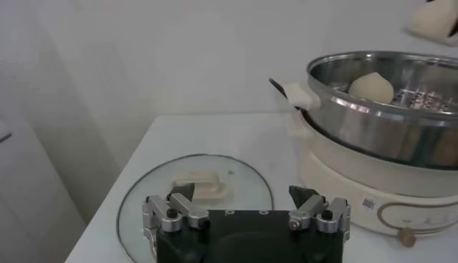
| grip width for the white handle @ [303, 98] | 4 cm |
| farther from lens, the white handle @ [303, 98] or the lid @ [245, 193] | the lid |
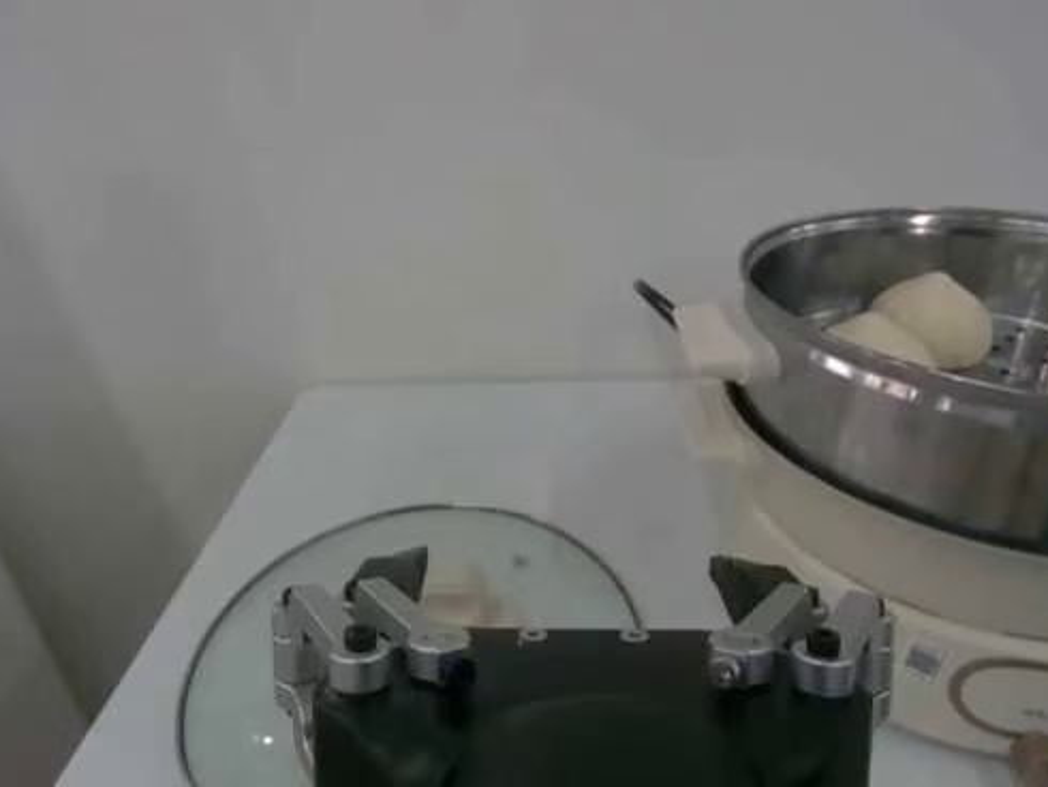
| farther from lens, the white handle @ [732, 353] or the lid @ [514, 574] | the lid |
